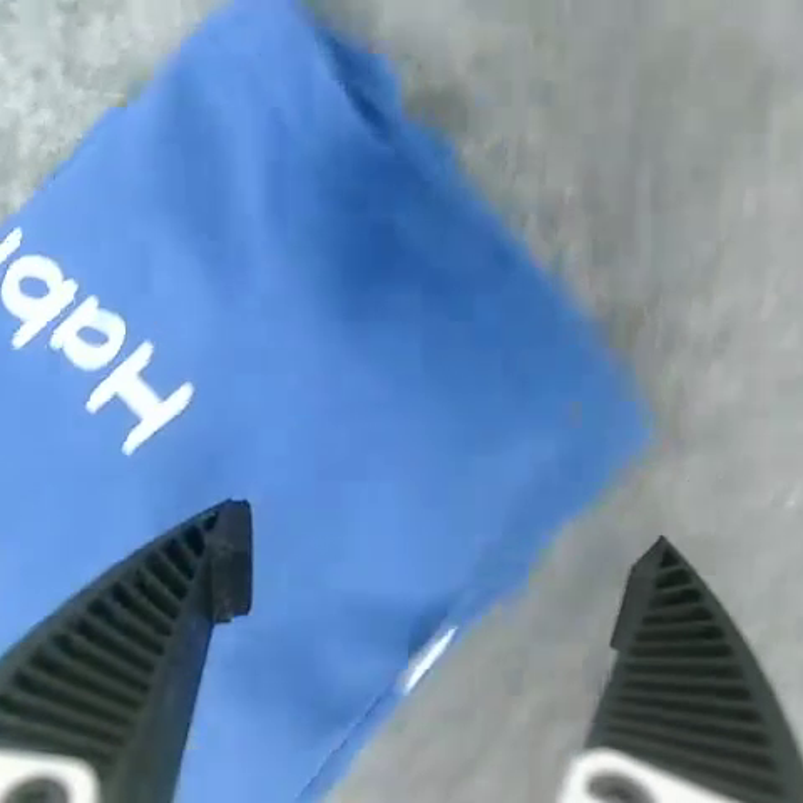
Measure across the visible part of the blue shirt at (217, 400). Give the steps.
Physical size ≈ 15.7 cm
Endpoints: (20, 210), (456, 630)
Size in the image = √((456 - 20)² + (630 - 210)²) = 605 px
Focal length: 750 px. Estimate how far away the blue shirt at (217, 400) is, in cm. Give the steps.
Distance from the camera = focal length · physical size / size in the image = 750 · 15.7 / 605 = 19.5 cm
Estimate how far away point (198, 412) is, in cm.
19.5
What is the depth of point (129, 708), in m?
0.087
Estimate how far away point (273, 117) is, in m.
0.181
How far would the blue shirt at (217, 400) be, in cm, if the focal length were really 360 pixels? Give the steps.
Distance from the camera = focal length · physical size / size in the image = 360 · 15.7 / 605 = 9.3 cm
